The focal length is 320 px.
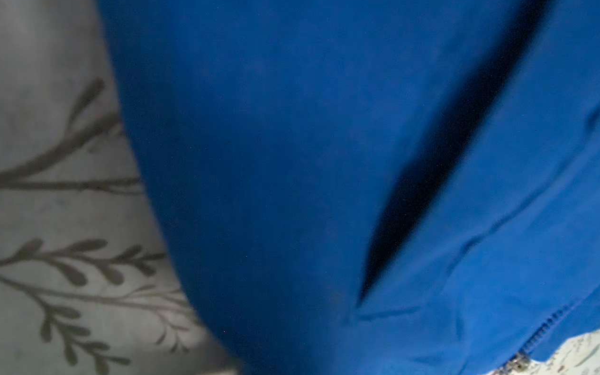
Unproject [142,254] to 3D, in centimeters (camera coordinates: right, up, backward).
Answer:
(-3.5, -1.4, -6.4)

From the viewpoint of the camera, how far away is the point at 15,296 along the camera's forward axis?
5.3 centimetres

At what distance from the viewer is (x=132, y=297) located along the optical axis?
66 mm

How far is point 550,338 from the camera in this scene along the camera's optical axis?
20.9 centimetres

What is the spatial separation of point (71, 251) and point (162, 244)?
1.8 centimetres

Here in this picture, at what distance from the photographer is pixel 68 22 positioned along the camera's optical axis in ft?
0.151

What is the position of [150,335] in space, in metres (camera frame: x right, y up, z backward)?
(-0.038, -0.035, -0.072)

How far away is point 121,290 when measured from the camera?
0.064 m

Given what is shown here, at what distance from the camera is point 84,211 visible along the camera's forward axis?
5.5 cm

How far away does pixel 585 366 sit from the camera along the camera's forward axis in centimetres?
29.2

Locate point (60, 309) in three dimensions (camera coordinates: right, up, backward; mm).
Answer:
(-51, -24, -59)

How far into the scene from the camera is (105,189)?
0.056 metres

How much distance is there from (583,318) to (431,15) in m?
0.238

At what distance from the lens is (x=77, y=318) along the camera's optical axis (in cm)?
6.1

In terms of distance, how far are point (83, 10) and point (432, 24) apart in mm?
56

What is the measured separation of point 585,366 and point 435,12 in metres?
0.356

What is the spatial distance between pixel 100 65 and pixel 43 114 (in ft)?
0.040
